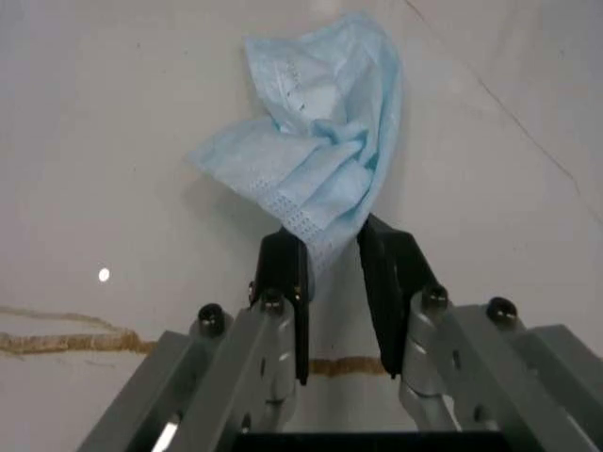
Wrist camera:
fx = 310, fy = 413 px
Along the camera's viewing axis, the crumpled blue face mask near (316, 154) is 140 mm out.
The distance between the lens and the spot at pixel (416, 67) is 179 mm.
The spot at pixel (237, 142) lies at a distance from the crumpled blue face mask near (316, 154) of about 36 mm.
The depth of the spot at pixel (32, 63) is 172 mm.
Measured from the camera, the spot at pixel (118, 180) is 140 mm away.
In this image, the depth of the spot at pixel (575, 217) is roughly 137 mm.
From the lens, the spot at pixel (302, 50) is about 164 mm away.
